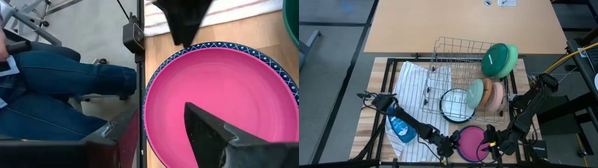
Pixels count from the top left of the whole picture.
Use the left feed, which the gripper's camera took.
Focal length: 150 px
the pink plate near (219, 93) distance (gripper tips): 15.9 cm.
